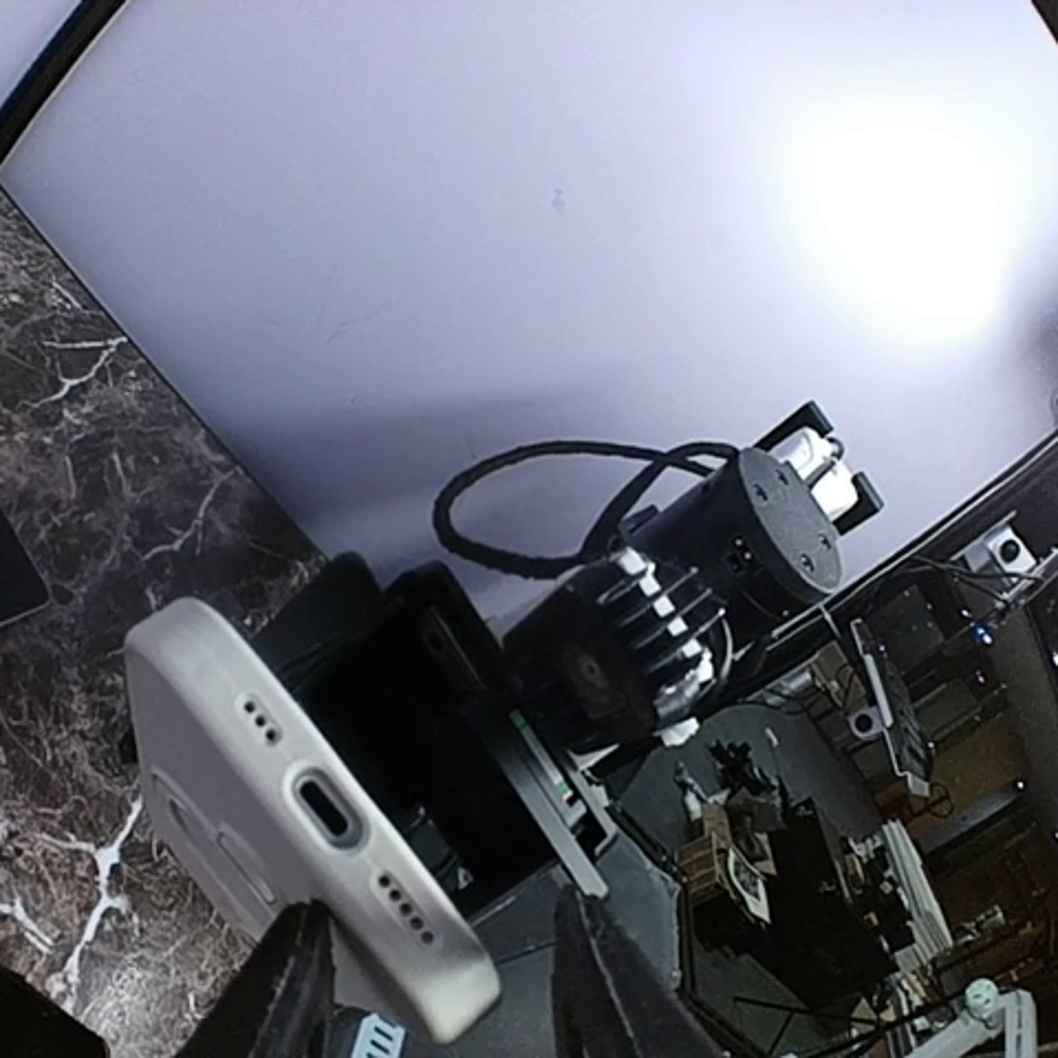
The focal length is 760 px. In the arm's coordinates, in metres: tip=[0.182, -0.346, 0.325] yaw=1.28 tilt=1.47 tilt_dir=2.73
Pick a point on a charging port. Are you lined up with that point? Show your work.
Charging port: at (325, 810)
Spot straight below the gripper: (445, 932)
Gap right in the image ≈ -0.023 m
Gap up in the image ≈ 0.010 m
Image right, in the arm's axes = (cos(yaw), sin(yaw)) = (cos(1.28), sin(1.28)) = (0.287, 0.958)
Image up, in the arm's axes = (-sin(yaw), cos(yaw)) = (-0.958, 0.287)
Move = gap right · image right + gap up · image up = -0.023 · (0.287, 0.958) + 0.010 · (-0.958, 0.287) = (-0.016, -0.019) m
Goal = tip + move = (0.182, -0.346) + (-0.016, -0.019) = (0.166, -0.365) m
Distance to move = √((-0.016)² + (-0.019)²) = 0.025 m
Lined up (within 0.02 m)? 0.025 ≥ 0.02, so no
